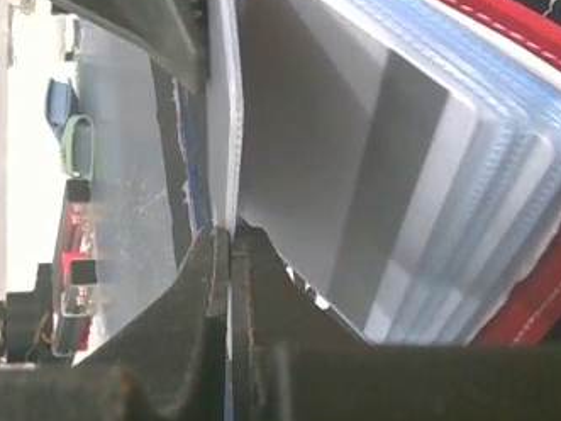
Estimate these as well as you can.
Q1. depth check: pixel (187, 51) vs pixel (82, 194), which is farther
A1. pixel (82, 194)

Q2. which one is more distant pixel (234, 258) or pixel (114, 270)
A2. pixel (114, 270)

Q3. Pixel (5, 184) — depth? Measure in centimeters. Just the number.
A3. 245.4

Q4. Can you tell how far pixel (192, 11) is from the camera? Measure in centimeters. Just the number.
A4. 16.2

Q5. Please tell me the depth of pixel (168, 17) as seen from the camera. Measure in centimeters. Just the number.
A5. 16.7

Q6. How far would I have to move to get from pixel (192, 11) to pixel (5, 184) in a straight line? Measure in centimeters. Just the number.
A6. 246.8

